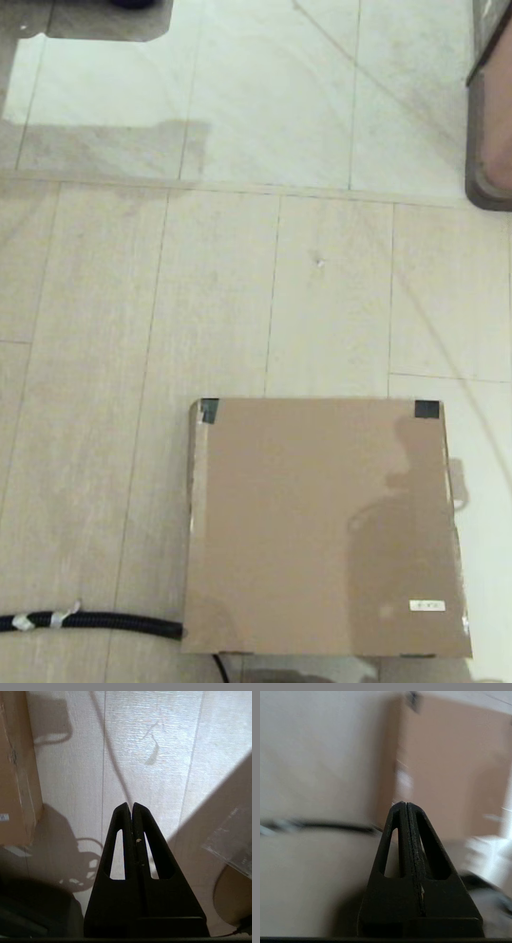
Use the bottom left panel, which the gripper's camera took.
pixel (x=57, y=865) observed depth (millimeters) ... 590
closer one (pixel (x=70, y=875), pixel (x=227, y=915)) ... pixel (x=70, y=875)
pixel (x=80, y=868) depth (from camera) (millimeters) ... 602
est. distance pixel (x=35, y=797) to pixel (x=0, y=803) (millimeters) ... 92
pixel (x=0, y=803) camera depth (millimeters) ... 367
estimated depth of pixel (x=247, y=734) (millimeters) ... 513
pixel (x=35, y=797) z-depth (millimeters) ... 454
